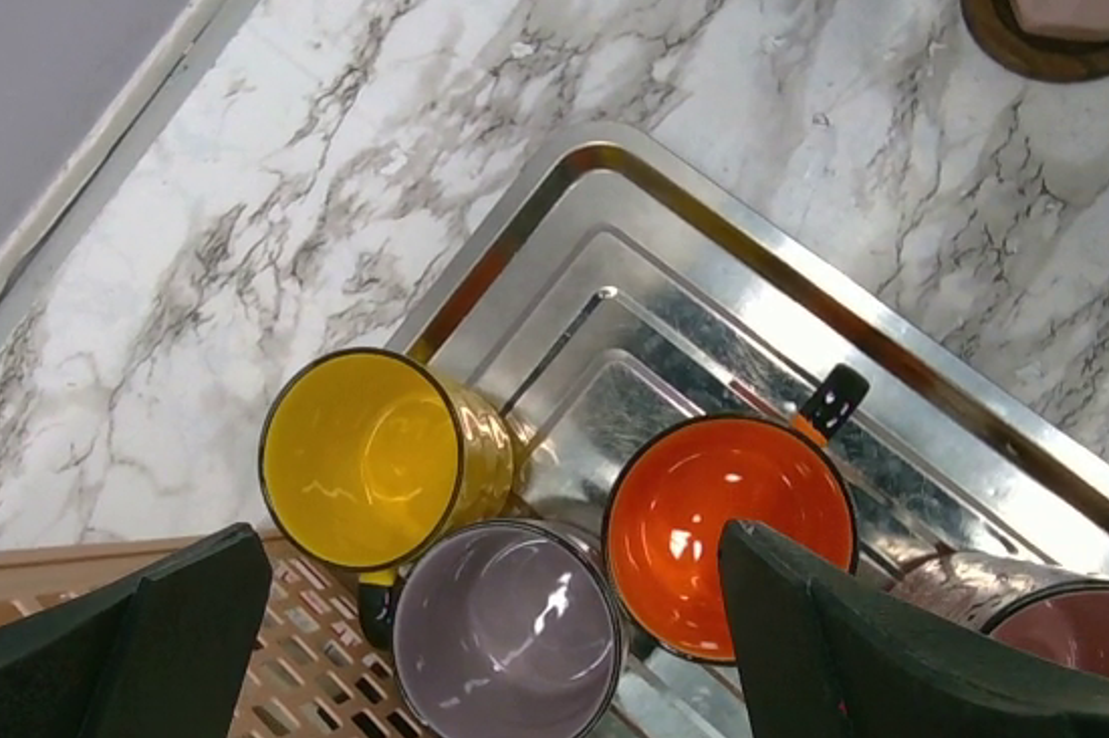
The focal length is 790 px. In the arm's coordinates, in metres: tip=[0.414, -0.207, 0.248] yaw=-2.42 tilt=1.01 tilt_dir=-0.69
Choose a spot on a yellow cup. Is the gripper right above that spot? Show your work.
Yellow cup: pixel (386, 456)
Going straight down, the gripper lands at: (600, 538)
Error right in the image ≈ -0.116 m
Error up in the image ≈ 0.039 m
Image right, in the arm's axes = (cos(yaw), sin(yaw)) = (cos(-2.42), sin(-2.42)) = (-0.751, -0.661)
Image up, in the arm's axes = (-sin(yaw), cos(yaw)) = (0.661, -0.751)
Move = error right × image right + error up × image up = -0.116 × (-0.751, -0.661) + 0.039 × (0.661, -0.751) = (0.113, 0.047) m
Goal = tip + move = (0.414, -0.207) + (0.113, 0.047) = (0.527, -0.160) m
Length of the move = √(0.113² + 0.047²) = 0.122 m
Lined up (within 0.02 m)? 0.122 ≥ 0.02, so no
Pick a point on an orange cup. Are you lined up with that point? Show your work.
Orange cup: pixel (712, 470)
Going straight down, the gripper lands at: (600, 538)
Error right in the image ≈ 0.041 m
Error up in the image ≈ 0.025 m
Image right, in the arm's axes = (cos(yaw), sin(yaw)) = (cos(-2.42), sin(-2.42)) = (-0.751, -0.661)
Image up, in the arm's axes = (-sin(yaw), cos(yaw)) = (0.661, -0.751)
Move = error right × image right + error up × image up = 0.041 × (-0.751, -0.661) + 0.025 × (0.661, -0.751) = (-0.014, -0.046) m
Goal = tip + move = (0.414, -0.207) + (-0.014, -0.046) = (0.400, -0.253) m
Length of the move = √((-0.014)² + (-0.046)²) = 0.048 m
Lined up (within 0.02 m)? 0.048 ≥ 0.02, so no
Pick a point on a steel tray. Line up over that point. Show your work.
Steel tray: pixel (618, 301)
Going straight down, the gripper lands at: (600, 538)
Error right in the image ≈ -0.001 m
Error up in the image ≈ 0.112 m
Image right, in the arm's axes = (cos(yaw), sin(yaw)) = (cos(-2.42), sin(-2.42)) = (-0.751, -0.661)
Image up, in the arm's axes = (-sin(yaw), cos(yaw)) = (0.661, -0.751)
Move = error right × image right + error up × image up = -0.001 × (-0.751, -0.661) + 0.112 × (0.661, -0.751) = (0.075, -0.083) m
Goal = tip + move = (0.414, -0.207) + (0.075, -0.083) = (0.489, -0.290) m
Length of the move = √(0.075² + (-0.083)²) = 0.112 m
Already lined up (within 0.02 m)? 0.112 ≥ 0.02, so no
